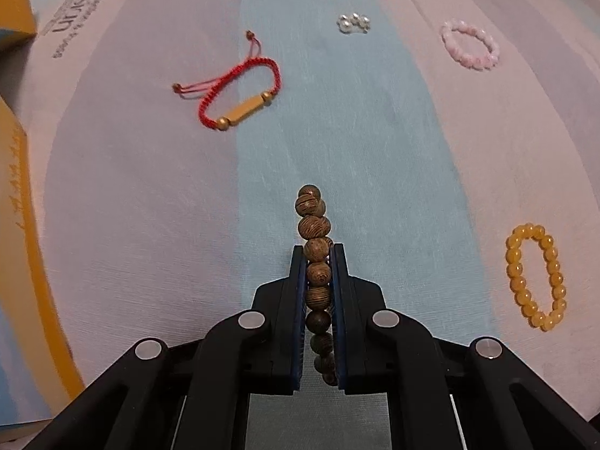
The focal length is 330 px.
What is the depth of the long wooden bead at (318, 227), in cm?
12.4
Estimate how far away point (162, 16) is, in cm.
28.6
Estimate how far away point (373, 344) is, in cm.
7.1
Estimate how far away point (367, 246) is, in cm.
18.5
